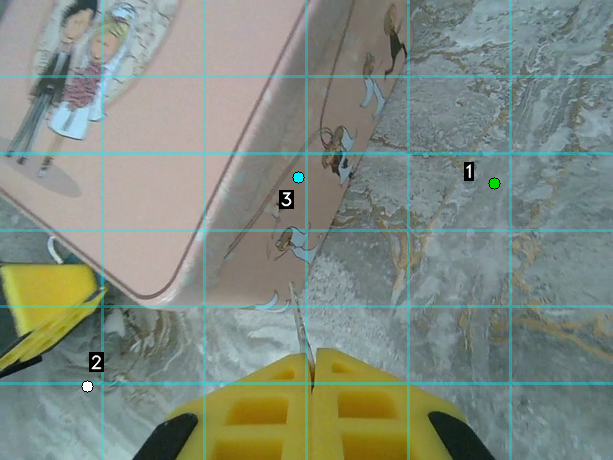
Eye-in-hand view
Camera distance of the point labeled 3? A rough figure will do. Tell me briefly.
Close to 152 mm.
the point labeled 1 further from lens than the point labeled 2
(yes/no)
no
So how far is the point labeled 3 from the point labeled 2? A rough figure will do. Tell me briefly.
214 mm
